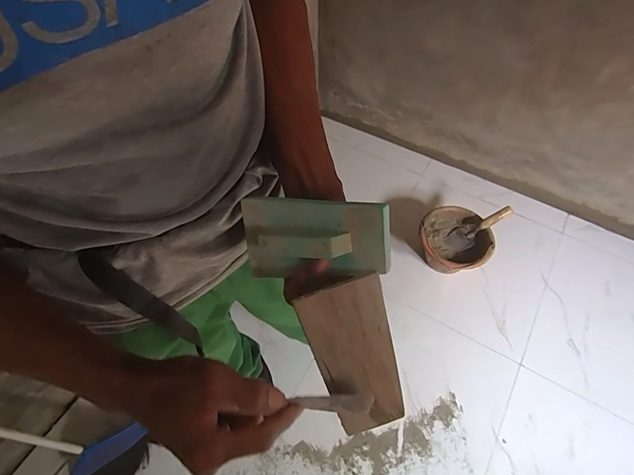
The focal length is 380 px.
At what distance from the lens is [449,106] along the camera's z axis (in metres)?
1.574

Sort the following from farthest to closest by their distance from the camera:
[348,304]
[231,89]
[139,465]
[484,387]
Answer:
[484,387] > [139,465] > [348,304] > [231,89]

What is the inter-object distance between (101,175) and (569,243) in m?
1.819

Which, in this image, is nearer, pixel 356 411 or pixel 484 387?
pixel 356 411

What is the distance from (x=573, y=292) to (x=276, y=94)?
159.6cm

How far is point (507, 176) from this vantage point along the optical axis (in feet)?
5.512

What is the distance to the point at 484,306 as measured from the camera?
1473 mm

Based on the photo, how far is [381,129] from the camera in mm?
1728

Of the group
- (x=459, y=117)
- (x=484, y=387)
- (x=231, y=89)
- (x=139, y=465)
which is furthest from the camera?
(x=459, y=117)

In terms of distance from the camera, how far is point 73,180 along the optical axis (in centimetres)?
27.2

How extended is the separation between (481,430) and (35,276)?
1.348 metres

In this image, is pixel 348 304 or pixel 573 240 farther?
pixel 573 240

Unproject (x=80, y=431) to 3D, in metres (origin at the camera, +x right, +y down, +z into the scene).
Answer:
(-0.810, 0.662, 1.264)

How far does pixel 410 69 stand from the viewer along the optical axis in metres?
1.495

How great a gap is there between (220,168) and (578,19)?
1291 millimetres

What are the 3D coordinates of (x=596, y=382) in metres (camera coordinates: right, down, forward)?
(1.005, 0.524, 1.376)

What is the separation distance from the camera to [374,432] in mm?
1227

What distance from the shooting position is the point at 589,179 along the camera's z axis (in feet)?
5.018

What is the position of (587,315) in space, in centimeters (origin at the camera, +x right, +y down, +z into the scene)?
(104.3, 30.0, 147.3)

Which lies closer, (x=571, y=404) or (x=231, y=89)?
(x=231, y=89)

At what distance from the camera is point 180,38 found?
227 millimetres

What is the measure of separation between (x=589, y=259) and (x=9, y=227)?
188.8 centimetres

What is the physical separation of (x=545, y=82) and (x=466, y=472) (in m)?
1.317
